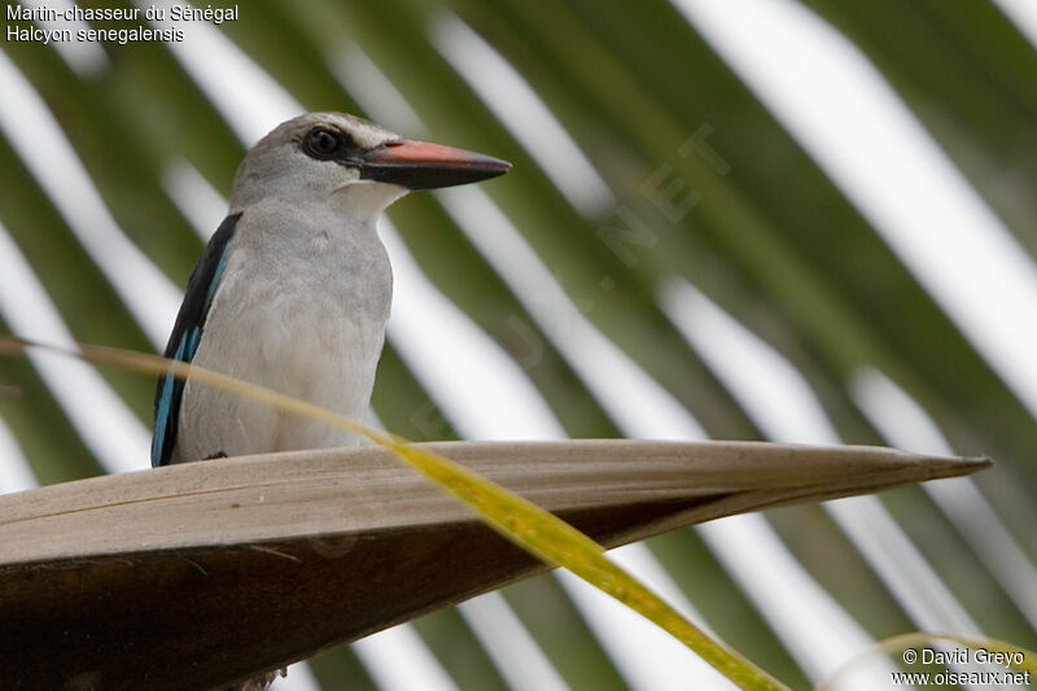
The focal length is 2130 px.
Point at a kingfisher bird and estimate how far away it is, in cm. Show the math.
Location: (297, 287)
Opposite edges: (201, 458), (383, 128)
Apparent span = √((383 − 201)² + (458 − 128)²) = 377 px
True span ≈ 10.7 cm
Depth = focal length × true span ÷ apparent span = 2130 × 10.7 ÷ 377 = 60.5 cm
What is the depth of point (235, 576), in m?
0.342
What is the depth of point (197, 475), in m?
0.343
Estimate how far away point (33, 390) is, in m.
0.495
